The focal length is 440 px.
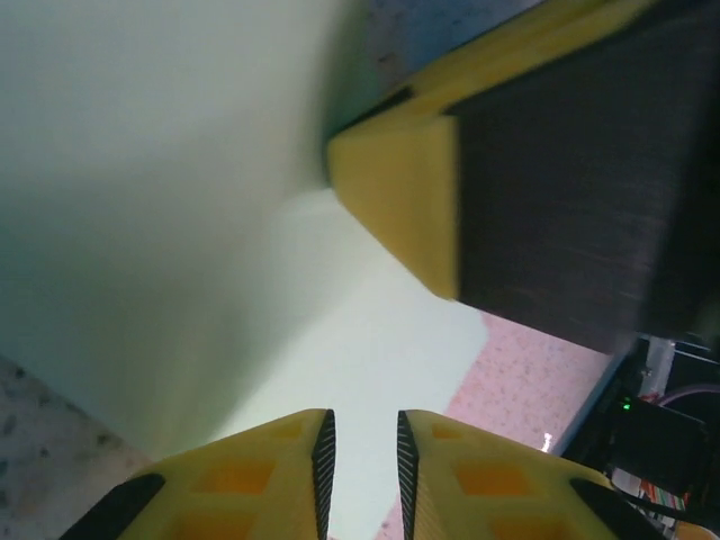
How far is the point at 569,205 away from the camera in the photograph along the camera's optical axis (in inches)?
2.62

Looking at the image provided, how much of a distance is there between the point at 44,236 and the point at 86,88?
2.4 centimetres

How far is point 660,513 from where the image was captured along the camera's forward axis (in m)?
0.323

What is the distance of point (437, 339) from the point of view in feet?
0.515

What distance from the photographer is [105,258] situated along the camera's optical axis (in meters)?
0.074

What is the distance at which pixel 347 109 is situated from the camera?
0.103m

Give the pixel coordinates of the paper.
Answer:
(170, 203)

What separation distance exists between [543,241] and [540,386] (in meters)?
0.209

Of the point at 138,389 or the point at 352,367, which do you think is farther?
the point at 352,367

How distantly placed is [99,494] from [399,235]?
0.249ft

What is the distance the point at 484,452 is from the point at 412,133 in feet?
0.171

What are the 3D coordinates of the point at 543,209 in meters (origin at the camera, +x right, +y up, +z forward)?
(0.029, 0.009, 0.068)

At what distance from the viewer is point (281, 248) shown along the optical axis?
9.9 cm

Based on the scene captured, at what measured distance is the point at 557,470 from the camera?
0.063 metres

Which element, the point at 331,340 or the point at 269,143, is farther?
the point at 331,340

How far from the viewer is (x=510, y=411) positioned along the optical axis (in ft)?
0.746

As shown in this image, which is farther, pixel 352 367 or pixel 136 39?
pixel 352 367

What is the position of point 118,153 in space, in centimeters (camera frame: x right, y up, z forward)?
(-4.0, 1.9, 7.1)
